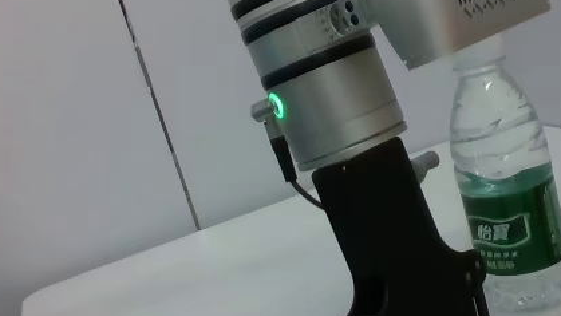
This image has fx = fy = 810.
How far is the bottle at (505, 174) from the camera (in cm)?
49.6
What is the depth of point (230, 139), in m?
0.929
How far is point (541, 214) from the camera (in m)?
0.498
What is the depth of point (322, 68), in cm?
35.5
